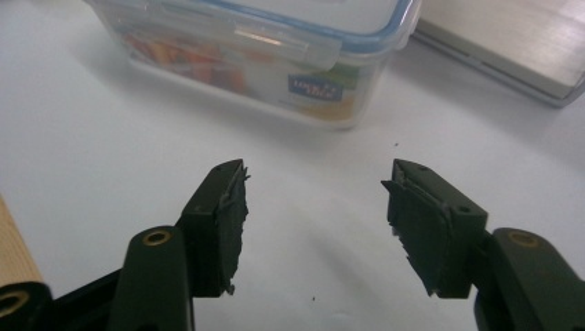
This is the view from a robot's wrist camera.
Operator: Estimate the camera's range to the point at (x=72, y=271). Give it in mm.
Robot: Approx. 147mm.
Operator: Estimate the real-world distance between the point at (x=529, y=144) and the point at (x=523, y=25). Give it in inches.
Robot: Approx. 3.7in.
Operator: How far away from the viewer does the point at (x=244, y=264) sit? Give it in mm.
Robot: Approx. 146mm.
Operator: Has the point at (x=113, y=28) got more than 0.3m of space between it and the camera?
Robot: No.
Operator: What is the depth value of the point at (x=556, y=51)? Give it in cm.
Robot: Approx. 19.2cm.
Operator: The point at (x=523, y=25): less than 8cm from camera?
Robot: No.
